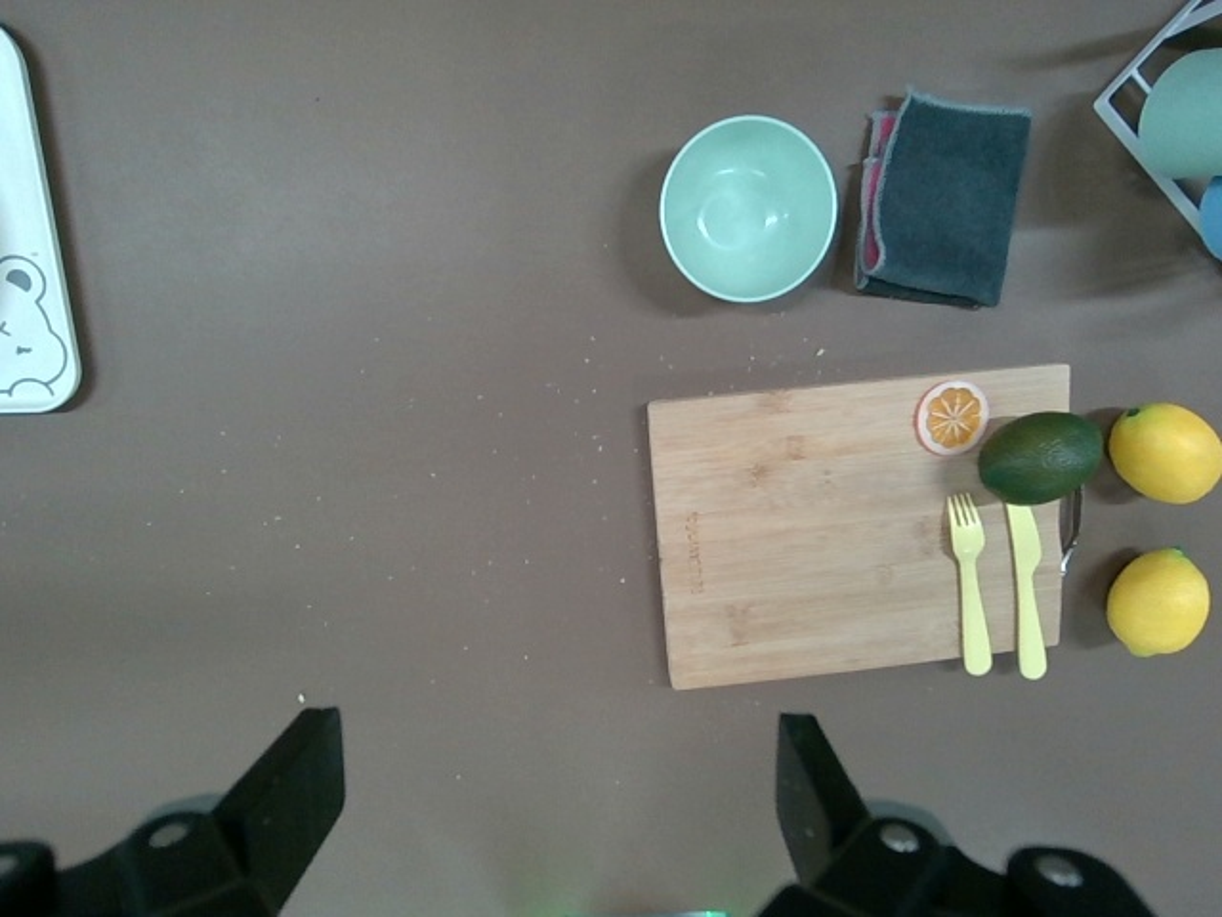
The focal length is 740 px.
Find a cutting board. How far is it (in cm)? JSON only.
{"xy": [808, 562], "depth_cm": 59.2}
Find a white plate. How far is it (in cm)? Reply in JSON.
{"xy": [41, 362], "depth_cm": 54.2}
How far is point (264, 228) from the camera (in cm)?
53.5
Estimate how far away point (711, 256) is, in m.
0.538
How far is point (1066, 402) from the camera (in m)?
0.575
